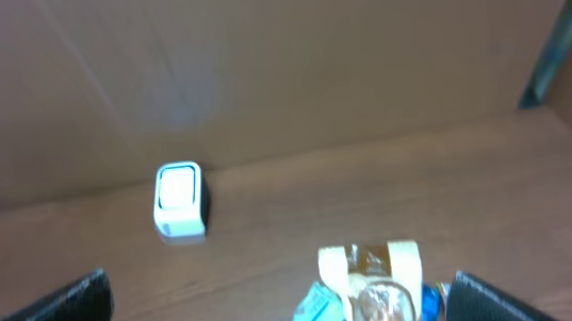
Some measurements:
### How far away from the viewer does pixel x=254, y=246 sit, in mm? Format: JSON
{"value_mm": 631}

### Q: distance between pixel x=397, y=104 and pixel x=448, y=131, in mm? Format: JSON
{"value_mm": 136}

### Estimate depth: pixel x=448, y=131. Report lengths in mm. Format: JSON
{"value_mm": 743}

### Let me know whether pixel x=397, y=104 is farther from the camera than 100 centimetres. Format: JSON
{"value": false}

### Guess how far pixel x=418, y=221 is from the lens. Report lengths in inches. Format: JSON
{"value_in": 24}

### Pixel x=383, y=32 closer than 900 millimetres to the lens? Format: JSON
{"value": true}

